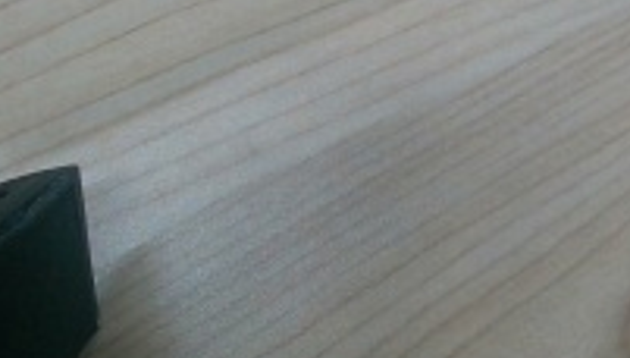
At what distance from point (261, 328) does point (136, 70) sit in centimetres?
4.9

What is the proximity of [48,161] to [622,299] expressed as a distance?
0.090 m

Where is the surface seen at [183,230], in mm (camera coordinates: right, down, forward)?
(-20, 8, 105)

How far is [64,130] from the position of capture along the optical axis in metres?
0.113

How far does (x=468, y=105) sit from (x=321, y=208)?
1.19 inches

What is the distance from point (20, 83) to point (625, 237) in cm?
10.1

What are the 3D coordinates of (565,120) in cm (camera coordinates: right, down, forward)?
(4.1, -1.0, 10.9)

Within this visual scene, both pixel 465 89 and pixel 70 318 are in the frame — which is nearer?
pixel 70 318

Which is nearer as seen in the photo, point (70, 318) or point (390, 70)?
point (70, 318)

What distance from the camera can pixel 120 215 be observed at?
0.348 ft

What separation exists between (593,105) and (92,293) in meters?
0.083

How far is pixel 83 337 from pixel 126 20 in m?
0.056

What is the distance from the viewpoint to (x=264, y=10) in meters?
0.120

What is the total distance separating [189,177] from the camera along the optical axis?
0.355 ft

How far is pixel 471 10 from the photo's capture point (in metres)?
0.119

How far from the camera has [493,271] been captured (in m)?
0.099

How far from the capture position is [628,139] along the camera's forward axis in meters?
0.107

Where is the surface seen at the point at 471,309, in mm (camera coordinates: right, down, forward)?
(23, 19, 97)

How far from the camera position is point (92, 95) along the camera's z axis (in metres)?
0.115

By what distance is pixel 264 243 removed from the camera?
103mm
